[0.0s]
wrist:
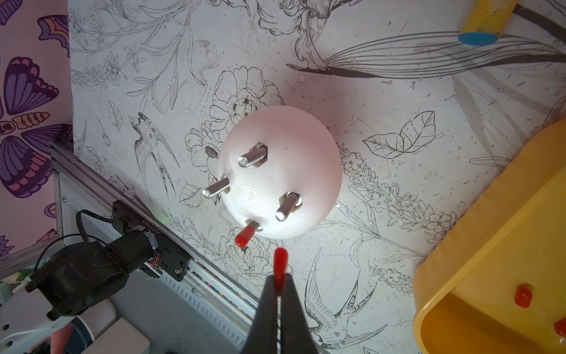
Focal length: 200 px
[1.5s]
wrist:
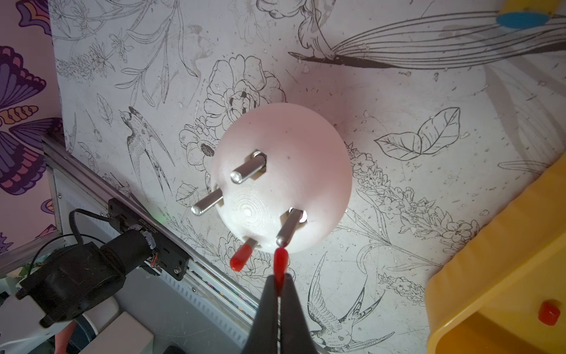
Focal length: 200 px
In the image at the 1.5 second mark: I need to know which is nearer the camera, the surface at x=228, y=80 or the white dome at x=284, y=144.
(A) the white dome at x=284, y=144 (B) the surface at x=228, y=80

A

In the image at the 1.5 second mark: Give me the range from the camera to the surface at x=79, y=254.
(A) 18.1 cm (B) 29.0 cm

B

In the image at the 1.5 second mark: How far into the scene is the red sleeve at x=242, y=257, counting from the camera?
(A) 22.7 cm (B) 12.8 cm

B

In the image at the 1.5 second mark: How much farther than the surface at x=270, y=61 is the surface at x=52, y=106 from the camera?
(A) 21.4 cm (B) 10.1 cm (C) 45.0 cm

A

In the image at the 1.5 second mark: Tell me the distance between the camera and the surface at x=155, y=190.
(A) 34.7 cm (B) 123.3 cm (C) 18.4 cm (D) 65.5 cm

A

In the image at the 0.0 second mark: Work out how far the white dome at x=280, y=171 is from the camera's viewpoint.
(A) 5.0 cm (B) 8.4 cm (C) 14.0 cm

C

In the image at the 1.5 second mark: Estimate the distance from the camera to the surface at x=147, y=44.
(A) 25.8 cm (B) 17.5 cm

A

